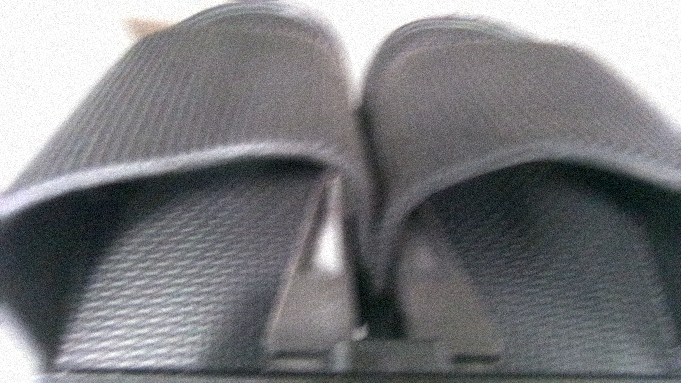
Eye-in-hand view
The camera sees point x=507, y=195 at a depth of 121 millimeters.
